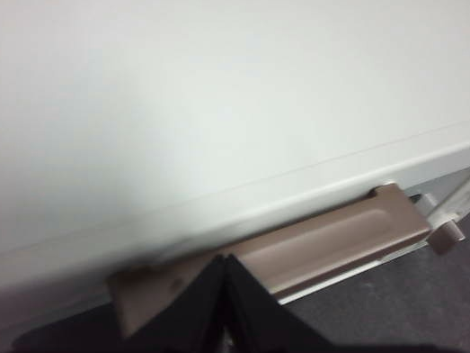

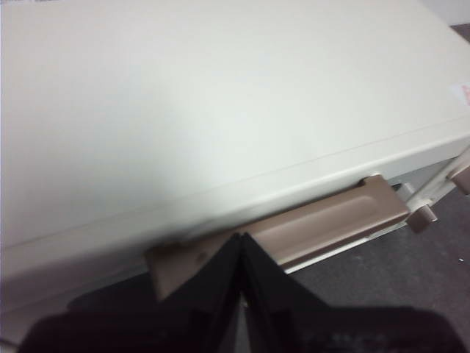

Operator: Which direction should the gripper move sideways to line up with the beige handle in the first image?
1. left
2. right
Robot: 2
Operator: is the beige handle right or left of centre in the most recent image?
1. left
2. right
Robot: 2
